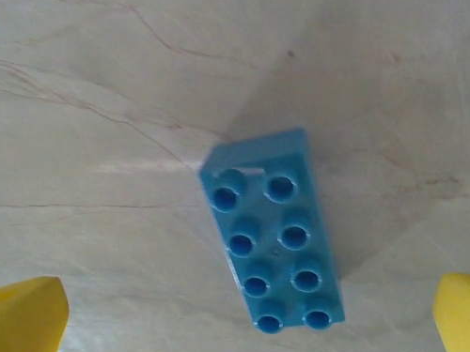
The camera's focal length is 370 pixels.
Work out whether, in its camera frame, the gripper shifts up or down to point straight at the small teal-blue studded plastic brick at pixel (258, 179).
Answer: up
